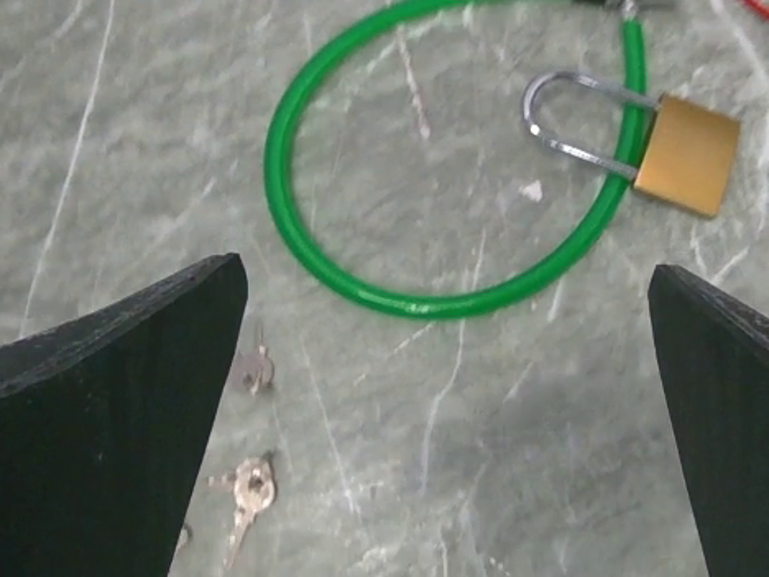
1. To get to the small key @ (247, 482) in this view, which way must the brass padlock slide, left or right?
Left.
2. To be placed on the small key, does the brass padlock have to go down or up in the frame?
Down.
